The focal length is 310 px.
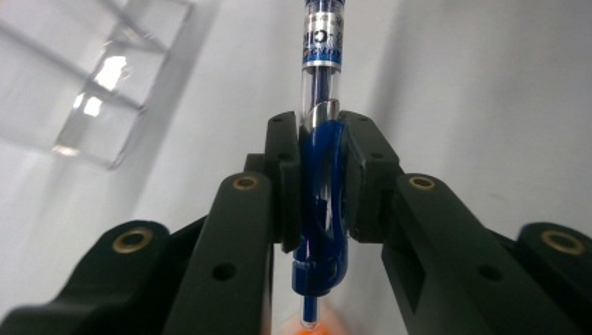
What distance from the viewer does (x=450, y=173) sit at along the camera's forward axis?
144 mm

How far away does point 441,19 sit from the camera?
16.4cm

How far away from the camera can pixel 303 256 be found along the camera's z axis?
0.319 ft

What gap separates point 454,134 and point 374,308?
0.297ft

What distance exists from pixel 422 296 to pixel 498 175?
4.07 inches

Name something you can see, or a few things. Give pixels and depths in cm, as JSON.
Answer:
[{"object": "pen", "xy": [320, 90], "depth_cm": 8.9}]

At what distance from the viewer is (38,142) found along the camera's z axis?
21.2cm

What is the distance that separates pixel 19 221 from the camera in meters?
0.198

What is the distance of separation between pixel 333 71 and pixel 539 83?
0.120 metres

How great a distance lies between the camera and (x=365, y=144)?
0.289ft

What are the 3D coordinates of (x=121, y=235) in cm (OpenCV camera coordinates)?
(-3.7, 1.4, 6.4)

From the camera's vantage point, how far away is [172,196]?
0.176 m

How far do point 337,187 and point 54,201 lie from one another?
0.197m

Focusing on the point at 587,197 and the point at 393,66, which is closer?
the point at 587,197

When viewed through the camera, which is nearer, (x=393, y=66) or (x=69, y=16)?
(x=393, y=66)

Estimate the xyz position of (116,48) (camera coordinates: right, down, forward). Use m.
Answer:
(-0.128, -0.085, 0.216)

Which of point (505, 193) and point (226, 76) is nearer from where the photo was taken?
point (505, 193)

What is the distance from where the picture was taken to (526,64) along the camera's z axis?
14.8 centimetres
